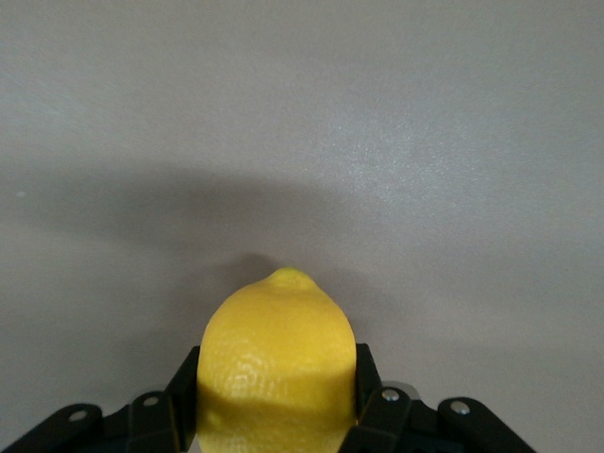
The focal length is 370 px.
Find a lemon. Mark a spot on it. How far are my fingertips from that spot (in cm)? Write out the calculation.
Where the fingertips would meet: at (280, 360), depth ≈ 16.4 cm
Lemon: at (277, 356), depth ≈ 11.4 cm
Forward = object depth - fingertip depth = 11.4 - 16.4 = -5.0 cm
Right of the fingertips ≈ 0.3 cm
Down from the fingertips ≈ -1.9 cm
Straight-line distance = √(forward² + right² + down²) = √((-5.0)² + 0.3² + (-1.9)²) = 5.4 cm
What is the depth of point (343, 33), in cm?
16.8
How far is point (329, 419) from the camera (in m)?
0.12
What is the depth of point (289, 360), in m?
0.11
